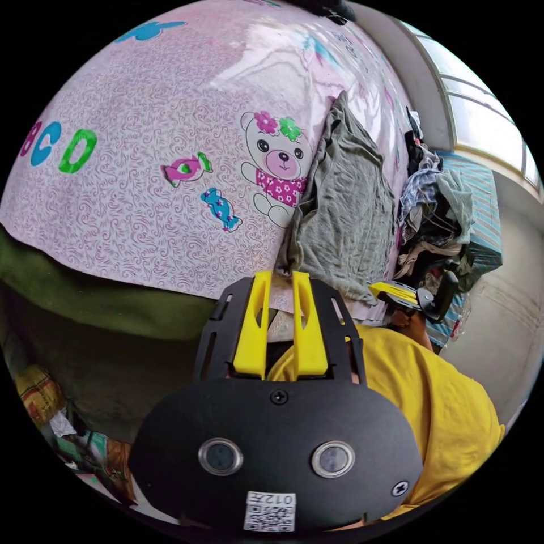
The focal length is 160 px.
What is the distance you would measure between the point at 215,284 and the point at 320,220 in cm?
21.1

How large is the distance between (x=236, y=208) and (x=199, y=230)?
0.055 meters

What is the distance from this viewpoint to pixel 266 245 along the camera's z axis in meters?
0.233

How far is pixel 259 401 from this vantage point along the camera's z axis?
0.045 metres

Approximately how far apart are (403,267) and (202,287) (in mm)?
1230

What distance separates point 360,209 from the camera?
1.024ft

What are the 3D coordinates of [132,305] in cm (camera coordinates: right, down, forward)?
(-16.9, 3.5, 14.4)

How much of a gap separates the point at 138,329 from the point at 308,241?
0.293m

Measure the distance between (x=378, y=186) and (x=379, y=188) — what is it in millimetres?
14

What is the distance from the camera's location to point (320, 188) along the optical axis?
0.803 ft

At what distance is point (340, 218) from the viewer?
0.291 metres

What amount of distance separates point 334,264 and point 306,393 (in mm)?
287

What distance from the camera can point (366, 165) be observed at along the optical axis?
0.298 metres

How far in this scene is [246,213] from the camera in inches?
7.93

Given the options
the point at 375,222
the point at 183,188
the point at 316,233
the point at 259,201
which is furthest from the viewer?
the point at 375,222

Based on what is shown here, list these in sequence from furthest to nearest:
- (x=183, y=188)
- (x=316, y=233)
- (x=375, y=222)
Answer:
(x=375, y=222) > (x=316, y=233) > (x=183, y=188)

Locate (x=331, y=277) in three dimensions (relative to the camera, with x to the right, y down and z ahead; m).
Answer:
(0.114, 0.002, 0.305)

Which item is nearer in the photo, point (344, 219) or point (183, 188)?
point (183, 188)

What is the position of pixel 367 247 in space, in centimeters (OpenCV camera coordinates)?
(28.4, -8.8, 43.4)

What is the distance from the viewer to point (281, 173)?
0.209 meters

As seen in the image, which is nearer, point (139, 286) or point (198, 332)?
point (139, 286)

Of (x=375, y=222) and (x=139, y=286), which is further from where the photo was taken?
(x=375, y=222)

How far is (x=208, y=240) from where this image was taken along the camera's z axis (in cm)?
18.1
